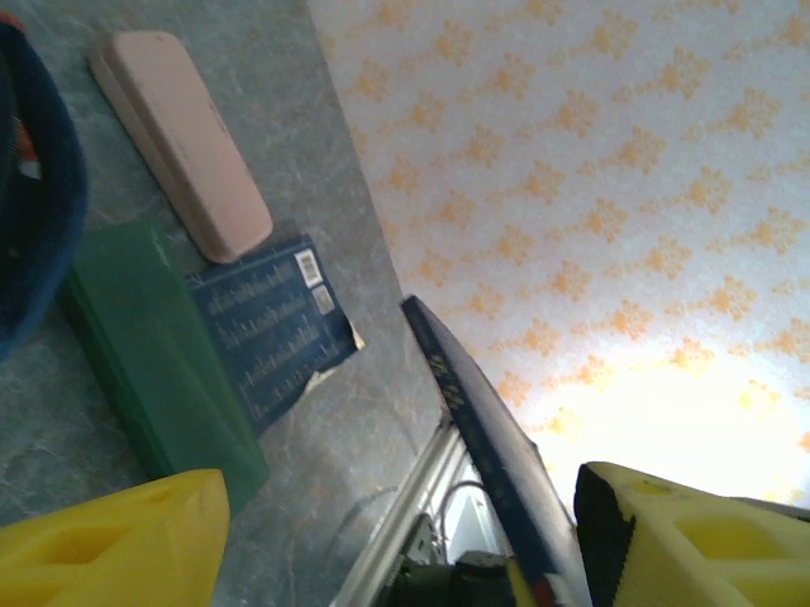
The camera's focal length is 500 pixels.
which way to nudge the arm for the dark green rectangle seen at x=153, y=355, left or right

To grasp the dark green rectangle seen at x=153, y=355, the jaws have to slide left.

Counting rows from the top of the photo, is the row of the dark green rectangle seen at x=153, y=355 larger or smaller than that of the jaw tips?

The row number is smaller for the dark green rectangle seen at x=153, y=355.

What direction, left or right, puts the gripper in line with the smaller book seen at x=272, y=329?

The smaller book seen at x=272, y=329 lies to the gripper's left.

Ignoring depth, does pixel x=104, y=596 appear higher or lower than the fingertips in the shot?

Pixel x=104, y=596 is lower in the shot.

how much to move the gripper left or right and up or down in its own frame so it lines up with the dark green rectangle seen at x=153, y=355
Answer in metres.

The alignment correction needed for the dark green rectangle seen at x=153, y=355 in the gripper frame is 0.15 metres left and 0.08 metres down.

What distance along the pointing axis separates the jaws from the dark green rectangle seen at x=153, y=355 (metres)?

The along-axis distance from the fingertips to the dark green rectangle seen at x=153, y=355 works out to 0.18 metres.

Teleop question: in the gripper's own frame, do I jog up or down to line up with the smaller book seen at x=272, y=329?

For pointing at the smaller book seen at x=272, y=329, the required vertical shift in the end effector's frame is down.

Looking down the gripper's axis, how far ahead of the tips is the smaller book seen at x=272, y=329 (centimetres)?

The approach-axis offset between the TCP and the smaller book seen at x=272, y=329 is 30 centimetres.

